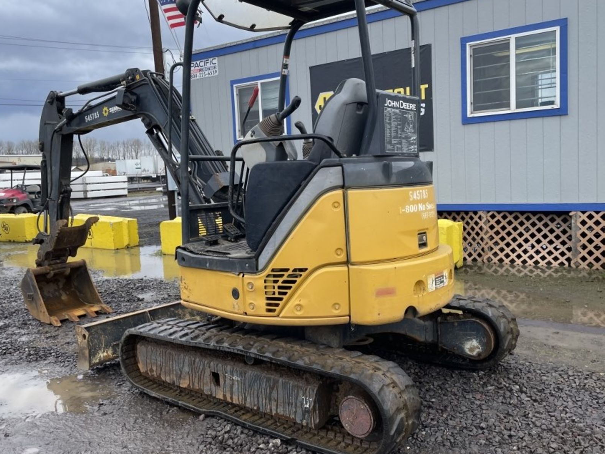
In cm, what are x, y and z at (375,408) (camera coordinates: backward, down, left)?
(-351, 115, -47)

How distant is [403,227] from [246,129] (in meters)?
8.95

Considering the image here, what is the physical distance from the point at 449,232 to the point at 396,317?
5.56 meters

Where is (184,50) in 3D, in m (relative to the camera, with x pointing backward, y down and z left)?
(-4.25, -1.36, 0.91)

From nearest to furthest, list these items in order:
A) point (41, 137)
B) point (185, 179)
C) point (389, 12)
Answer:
point (185, 179), point (41, 137), point (389, 12)

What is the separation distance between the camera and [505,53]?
919 cm

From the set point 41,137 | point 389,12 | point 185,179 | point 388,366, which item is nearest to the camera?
point 388,366

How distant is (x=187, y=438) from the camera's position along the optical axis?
410 cm

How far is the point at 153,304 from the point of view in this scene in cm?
808

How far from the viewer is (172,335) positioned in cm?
459

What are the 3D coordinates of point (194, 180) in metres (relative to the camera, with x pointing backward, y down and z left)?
(-5.19, -0.44, 1.01)

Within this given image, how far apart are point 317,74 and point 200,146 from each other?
6243 millimetres

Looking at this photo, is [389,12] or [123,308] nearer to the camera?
[123,308]

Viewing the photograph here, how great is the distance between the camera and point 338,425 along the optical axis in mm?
3934

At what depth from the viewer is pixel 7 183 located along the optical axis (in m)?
35.9

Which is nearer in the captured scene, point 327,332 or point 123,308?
point 327,332

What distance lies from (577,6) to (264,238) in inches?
290

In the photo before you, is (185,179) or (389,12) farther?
(389,12)

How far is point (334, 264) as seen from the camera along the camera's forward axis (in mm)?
3709

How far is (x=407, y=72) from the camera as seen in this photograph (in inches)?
399

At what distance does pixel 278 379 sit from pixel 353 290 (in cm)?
88

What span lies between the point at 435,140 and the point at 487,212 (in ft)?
5.32

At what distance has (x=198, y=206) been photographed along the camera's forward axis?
4.72m
